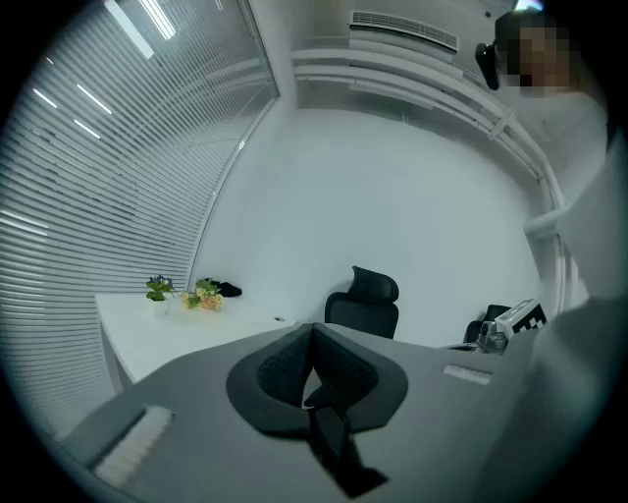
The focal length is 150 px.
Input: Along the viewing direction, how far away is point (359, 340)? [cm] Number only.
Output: 7.8
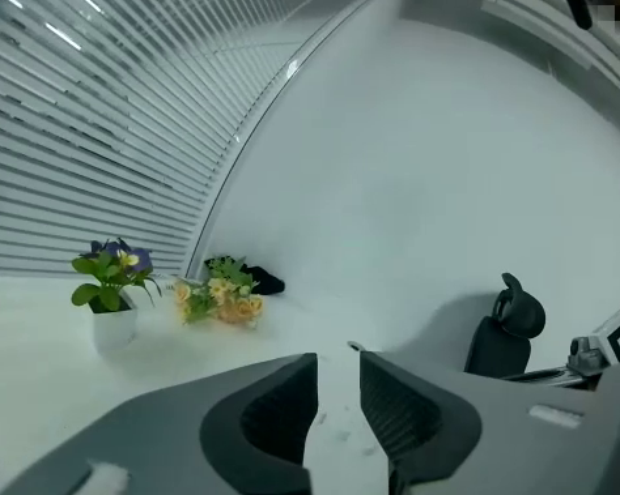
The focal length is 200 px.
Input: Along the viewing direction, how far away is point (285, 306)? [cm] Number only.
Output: 68.8
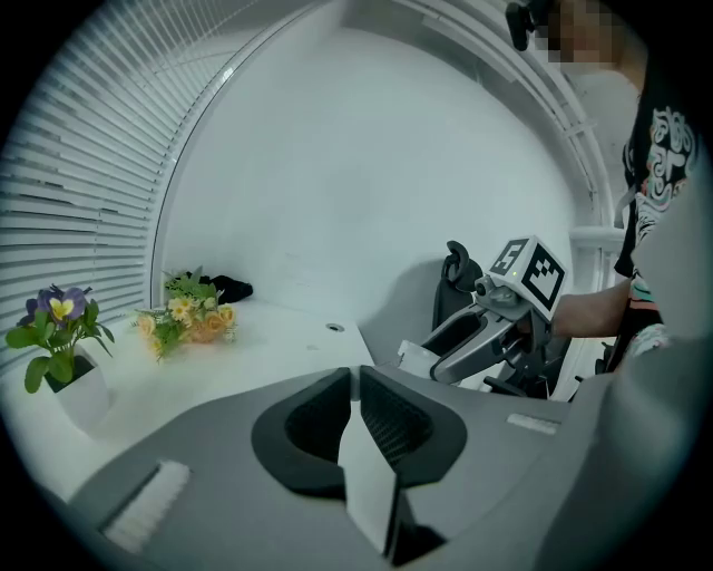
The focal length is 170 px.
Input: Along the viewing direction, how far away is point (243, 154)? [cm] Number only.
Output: 50.0
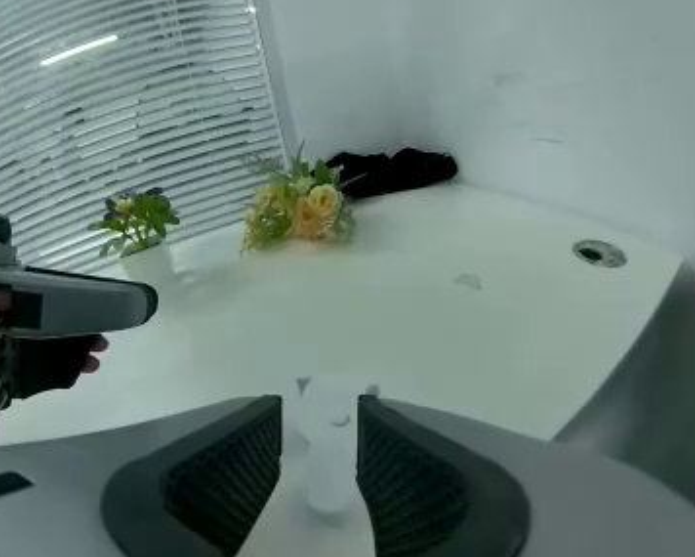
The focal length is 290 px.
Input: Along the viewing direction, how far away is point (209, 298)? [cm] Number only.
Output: 35.1
